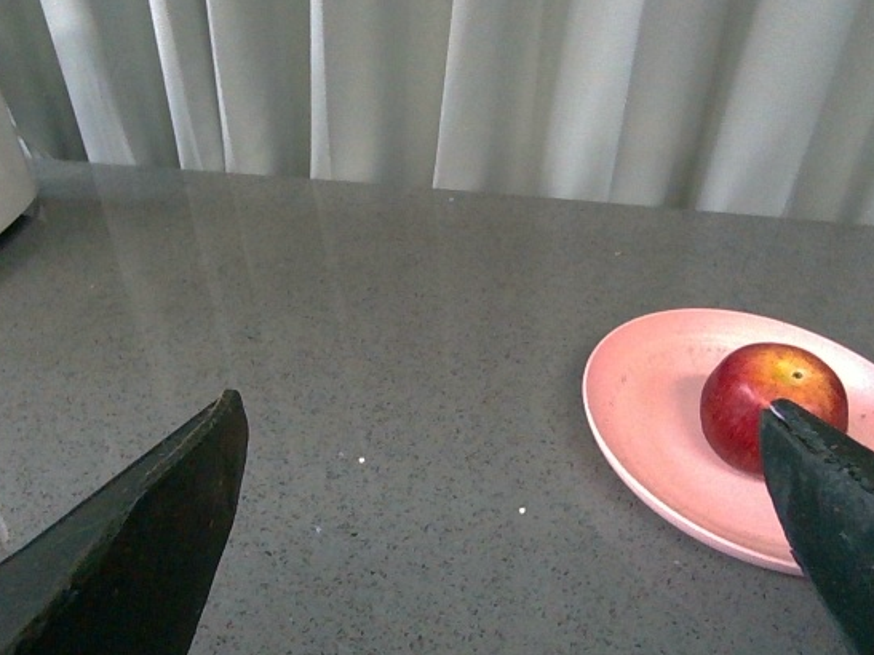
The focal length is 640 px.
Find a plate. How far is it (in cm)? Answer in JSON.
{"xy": [647, 371], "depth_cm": 47.2}
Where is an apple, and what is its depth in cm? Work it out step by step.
Position in the image: (756, 374)
Opposite edges: (703, 433), (831, 371)
Size in the image = sqrt((831 - 703)**2 + (433 - 371)**2) = 142 px
Actual size ~ 8.0 cm
Depth = focal length * actual size / size in the image = 640 * 8.0 / 142 = 36.1 cm
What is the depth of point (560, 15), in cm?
64.5
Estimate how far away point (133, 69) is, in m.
0.75
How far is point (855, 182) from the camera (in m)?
0.71
